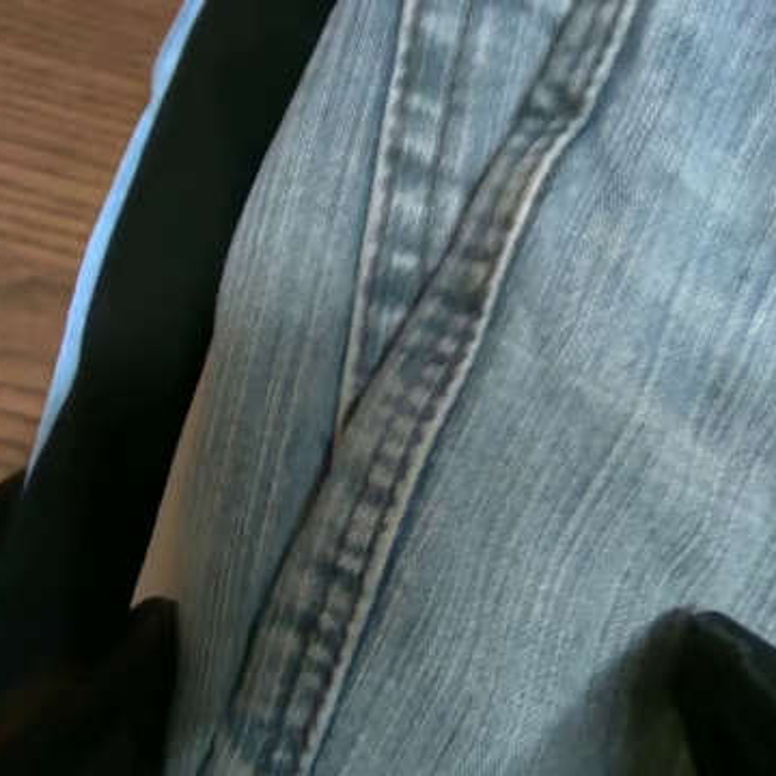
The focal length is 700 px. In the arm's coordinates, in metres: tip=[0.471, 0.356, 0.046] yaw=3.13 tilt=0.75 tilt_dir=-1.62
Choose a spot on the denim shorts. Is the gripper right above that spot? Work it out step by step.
Denim shorts: at (718, 324)
Where the gripper would land: (433, 638)
Offset right in the picture: about 0.036 m
Offset up in the picture: about 0.038 m
Picture right, in the arm's axes = (cos(yaw), sin(yaw)) = (cos(3.13), sin(3.13)) = (-1.000, 0.012)
Picture up, in the arm's axes = (-sin(yaw), cos(yaw)) = (-0.012, -1.000)
Move = offset right * picture right + offset up * picture up = 0.036 * (-1.000, 0.012) + 0.038 * (-0.012, -1.000) = (-0.036, -0.038) m
Goal = tip + move = (0.471, 0.356) + (-0.036, -0.038) = (0.435, 0.318) m
Length of the move = sqrt((-0.036)^2 + (-0.038)^2) = 0.052 m
Lined up (within 0.02 m)? 0.052 >= 0.02, so no
